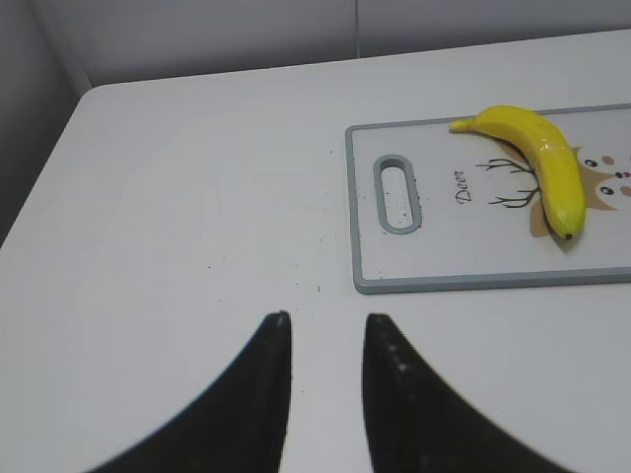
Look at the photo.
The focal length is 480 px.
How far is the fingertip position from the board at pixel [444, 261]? Roughly 31.0 cm.
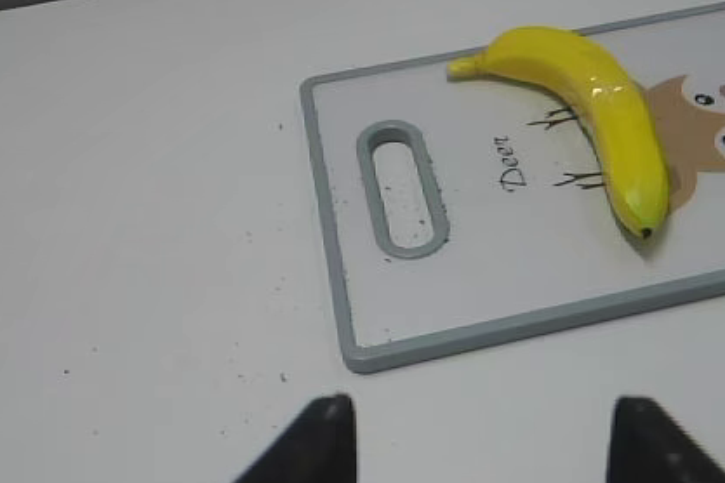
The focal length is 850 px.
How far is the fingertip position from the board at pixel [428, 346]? Roughly 28.3 cm.
